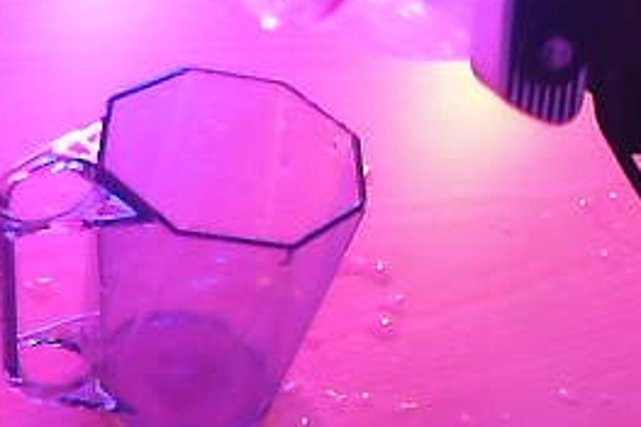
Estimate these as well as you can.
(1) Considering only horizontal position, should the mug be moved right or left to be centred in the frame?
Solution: right
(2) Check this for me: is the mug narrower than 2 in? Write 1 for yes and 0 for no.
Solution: 0
